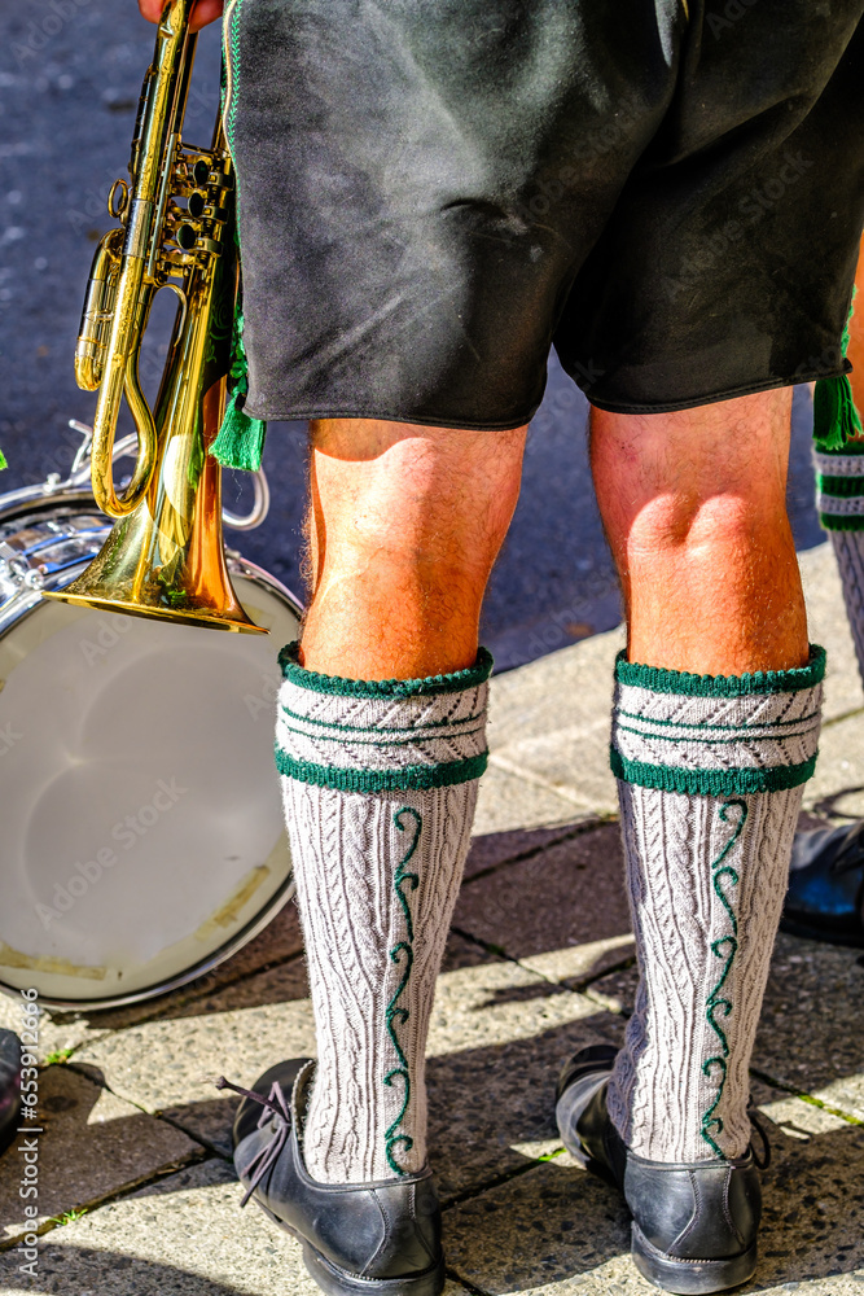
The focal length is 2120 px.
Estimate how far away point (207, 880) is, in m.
1.644
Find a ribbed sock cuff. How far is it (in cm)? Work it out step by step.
Pixel: (716, 729)
Opposite edges: (613, 731), (820, 721)
Size in pixels = √((820 − 613)² + (731 − 721)²) = 207 px
True size ≈ 12.5 cm
Depth = focal length × true size / size in pixels = 2120 × 12.5 / 207 = 128.0 cm
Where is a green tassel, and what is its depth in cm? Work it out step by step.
Pixel: (236, 419)
Opposite edges: (238, 311), (240, 467)
Size in pixels = √((240 − 238)² + (467 − 311)²) = 156 px
True size ≈ 9.4 cm
Depth = focal length × true size / size in pixels = 2120 × 9.4 / 156 = 127.7 cm
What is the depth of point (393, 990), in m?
1.288
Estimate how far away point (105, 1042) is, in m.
1.602
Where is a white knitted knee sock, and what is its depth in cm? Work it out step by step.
Pixel: (377, 891)
Opposite edges: (362, 1182), (385, 681)
Size in pixels = √((385 − 362)² + (1182 − 681)²) = 502 px
True size ≈ 30.2 cm
Depth = focal length × true size / size in pixels = 2120 × 30.2 / 502 = 127.5 cm
